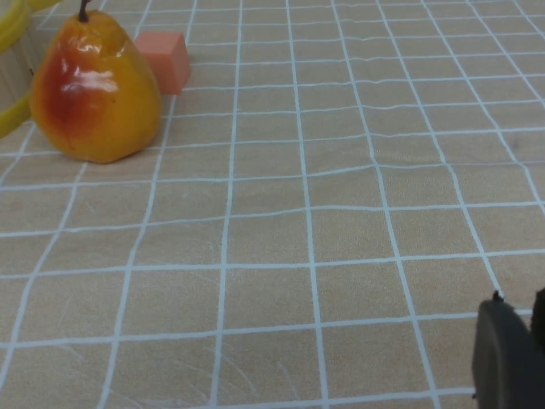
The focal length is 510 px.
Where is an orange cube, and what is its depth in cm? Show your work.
Location: (164, 60)
Opposite edges: (154, 31), (184, 86)
Apparent size = sqrt((184 - 154)^2 + (86 - 31)^2) = 63 px
Physical size: about 4.8 cm
Depth = focal length * physical size / apparent size = 510 * 4.8 / 63 = 38.9 cm
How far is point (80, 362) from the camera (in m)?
0.238
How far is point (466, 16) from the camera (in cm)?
53.1
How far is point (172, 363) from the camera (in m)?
0.238
